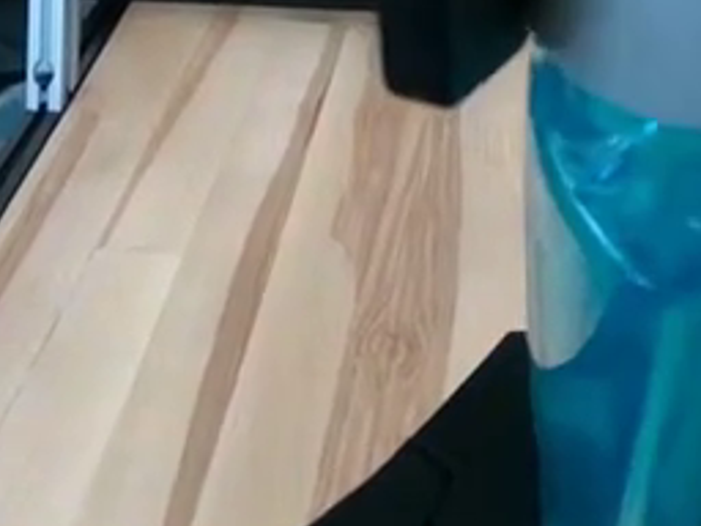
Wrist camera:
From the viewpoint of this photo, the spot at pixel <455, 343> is 40 centimeters away.
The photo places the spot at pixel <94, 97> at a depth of 54 centimeters.
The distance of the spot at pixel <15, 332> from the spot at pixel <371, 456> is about 17 centimeters.
